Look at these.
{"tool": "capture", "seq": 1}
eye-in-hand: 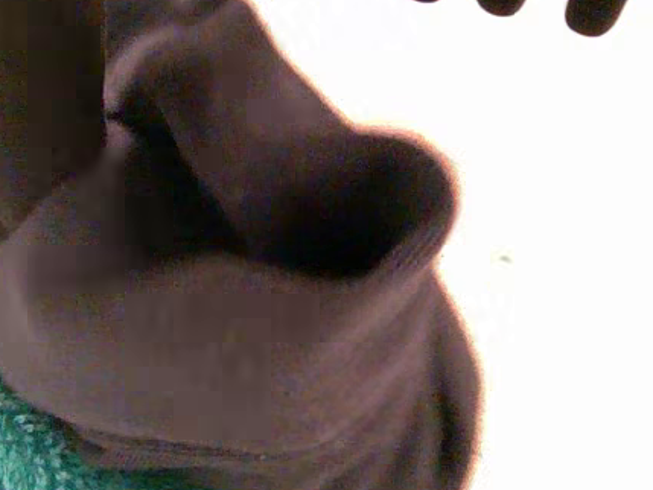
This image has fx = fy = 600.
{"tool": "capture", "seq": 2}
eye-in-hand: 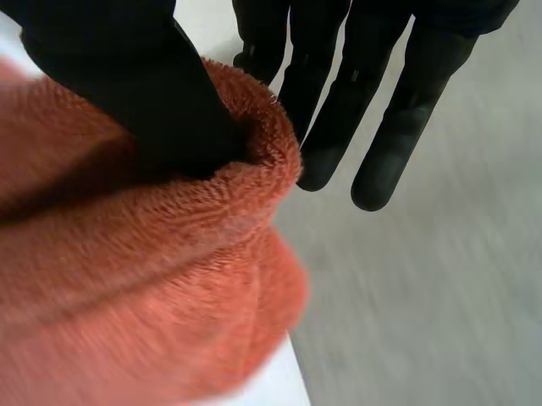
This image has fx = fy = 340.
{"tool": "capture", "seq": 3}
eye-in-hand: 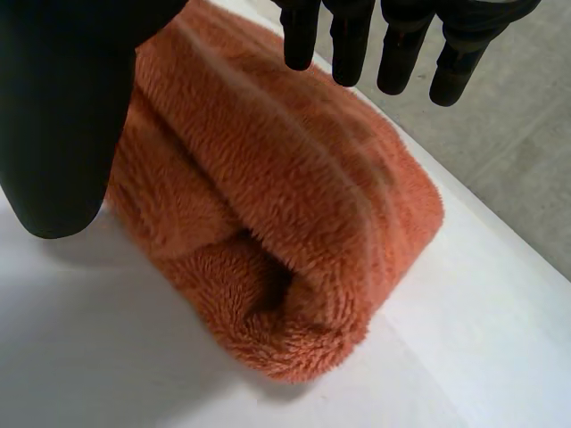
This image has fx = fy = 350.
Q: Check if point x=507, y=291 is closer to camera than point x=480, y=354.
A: Nope
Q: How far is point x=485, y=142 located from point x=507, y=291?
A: About 0.402 m
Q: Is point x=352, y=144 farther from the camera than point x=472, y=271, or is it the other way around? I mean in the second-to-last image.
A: Point x=352, y=144
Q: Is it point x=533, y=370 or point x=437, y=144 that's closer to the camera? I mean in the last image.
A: Point x=533, y=370
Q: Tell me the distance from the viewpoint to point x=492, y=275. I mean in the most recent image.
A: About 0.312 m
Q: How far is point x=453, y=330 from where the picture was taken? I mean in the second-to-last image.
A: About 0.541 m
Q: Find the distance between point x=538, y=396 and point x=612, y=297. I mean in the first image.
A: About 0.106 m
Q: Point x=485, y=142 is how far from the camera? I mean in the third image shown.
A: About 0.619 m
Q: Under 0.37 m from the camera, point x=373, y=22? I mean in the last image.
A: Nope
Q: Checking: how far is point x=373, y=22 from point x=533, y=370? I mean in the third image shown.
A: About 0.734 m
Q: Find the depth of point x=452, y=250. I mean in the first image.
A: About 0.530 m
